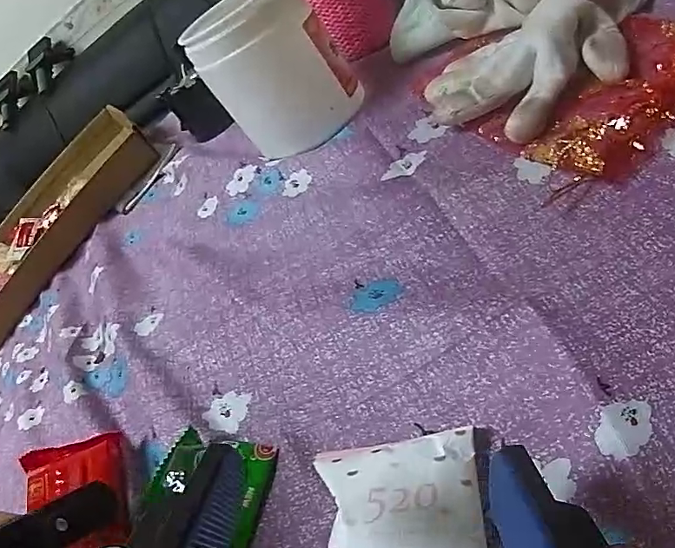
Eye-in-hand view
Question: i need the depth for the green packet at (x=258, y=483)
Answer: about 189 millimetres

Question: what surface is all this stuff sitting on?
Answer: purple floral cloth

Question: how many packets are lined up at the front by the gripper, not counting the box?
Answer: three

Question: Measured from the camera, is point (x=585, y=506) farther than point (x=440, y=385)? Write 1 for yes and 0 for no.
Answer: 0

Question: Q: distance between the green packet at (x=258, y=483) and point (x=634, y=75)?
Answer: about 244 millimetres

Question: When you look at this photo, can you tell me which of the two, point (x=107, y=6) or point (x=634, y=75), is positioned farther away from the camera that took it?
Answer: point (x=107, y=6)

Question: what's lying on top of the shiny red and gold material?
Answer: a white glove

